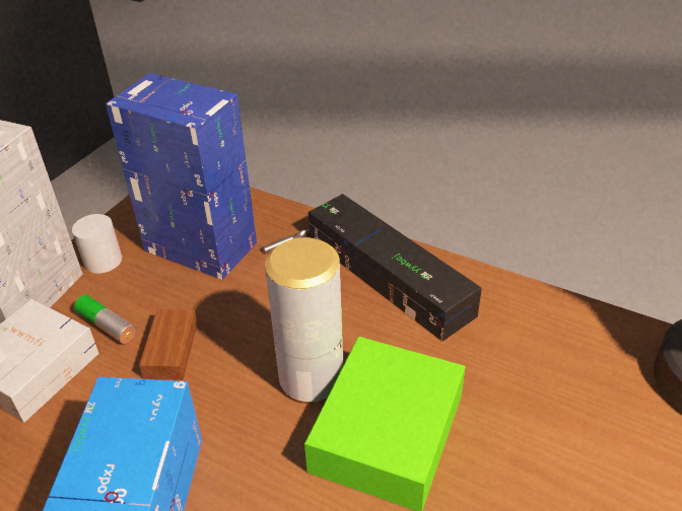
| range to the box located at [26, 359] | 22.9 inches |
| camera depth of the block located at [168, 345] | 24.1 inches |
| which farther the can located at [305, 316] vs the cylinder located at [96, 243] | The cylinder |
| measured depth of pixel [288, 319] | 20.6 inches |
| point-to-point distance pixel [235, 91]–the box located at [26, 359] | 68.5 inches |
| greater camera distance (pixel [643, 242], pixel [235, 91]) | Pixel [235, 91] |
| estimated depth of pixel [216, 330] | 25.5 inches |
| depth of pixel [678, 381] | 22.1 inches |
